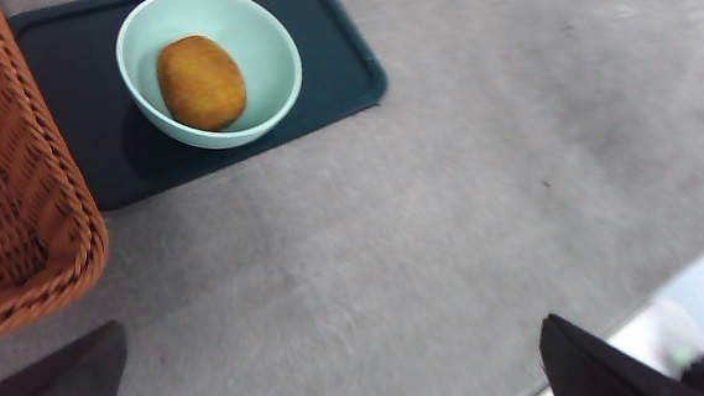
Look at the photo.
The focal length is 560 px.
* **sensor-to-plate distance:** 49 centimeters
* **the mint-green bowl_width:** 13 centimeters
* **the mint-green bowl depth (from camera):** 42 centimeters
* **d(the orange-brown fruit at (x=201, y=83), the plate at (x=333, y=38)):** 15 centimeters
